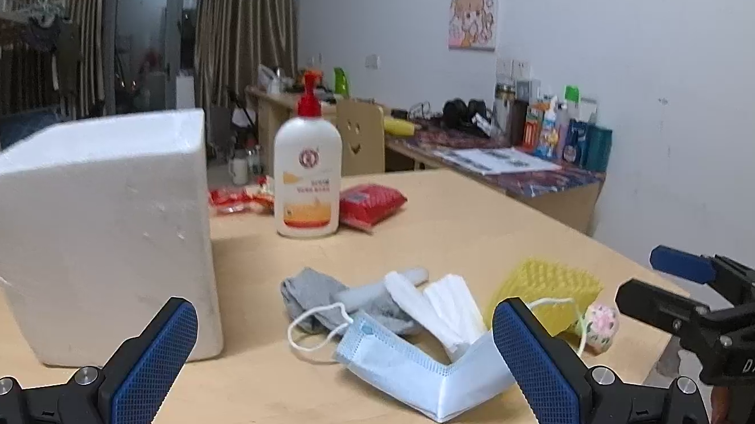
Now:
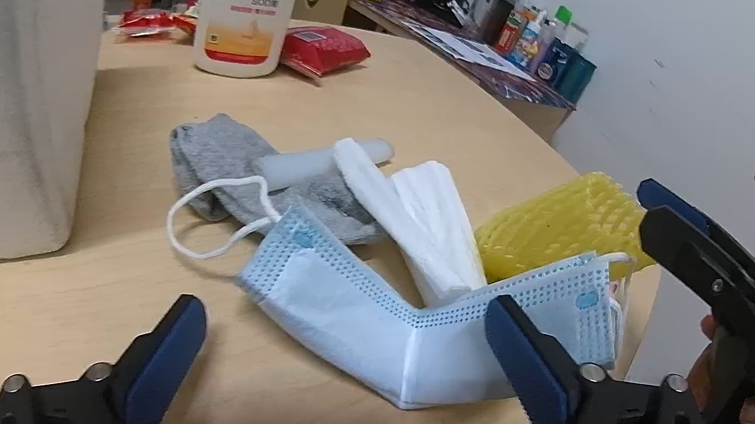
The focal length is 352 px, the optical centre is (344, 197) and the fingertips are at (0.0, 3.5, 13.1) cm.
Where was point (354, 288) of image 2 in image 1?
[401, 355]
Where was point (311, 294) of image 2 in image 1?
[375, 358]
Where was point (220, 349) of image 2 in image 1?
[327, 400]
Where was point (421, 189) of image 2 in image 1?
[443, 294]
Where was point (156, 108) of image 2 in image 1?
[258, 266]
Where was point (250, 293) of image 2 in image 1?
[341, 363]
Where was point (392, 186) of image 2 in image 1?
[424, 296]
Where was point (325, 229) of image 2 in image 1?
[378, 324]
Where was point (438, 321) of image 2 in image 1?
[454, 367]
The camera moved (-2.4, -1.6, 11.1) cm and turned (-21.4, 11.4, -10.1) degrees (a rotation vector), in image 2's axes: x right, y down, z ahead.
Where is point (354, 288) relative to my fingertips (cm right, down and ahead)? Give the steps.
Match in image 1: (401, 355)
Lens distortion: too large to triangulate
Estimated depth ≈ 13.4 cm
Right of the camera = (x - centre x) × depth / focal length = (354 - 344) × 13.4 / 352 = 0.4 cm
Down from the camera = (y - centre y) × depth / focal length = (288 - 197) × 13.4 / 352 = 3.5 cm
Offset = (right, down, depth) - fingertips = (0.4, 3.5, 13.4) - (0.0, 3.5, 13.1) = (0.4, 0.0, 0.3) cm
Would closing now pinch that exact spot? yes
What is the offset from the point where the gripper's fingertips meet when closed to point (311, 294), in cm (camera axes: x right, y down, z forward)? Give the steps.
Match in image 1: (375, 358)
Lens distortion: too large to triangulate
Estimated depth ≈ 12.1 cm
Right of the camera = (x - centre x) × depth / focal length = (311 - 344) × 12.1 / 352 = -1.1 cm
Down from the camera = (y - centre y) × depth / focal length = (294 - 197) × 12.1 / 352 = 3.3 cm
Offset = (right, down, depth) - fingertips = (-1.1, 3.3, 12.1) - (0.0, 3.5, 13.1) = (-1.1, -0.2, -1.0) cm
Would closing now pinch that exact spot? yes
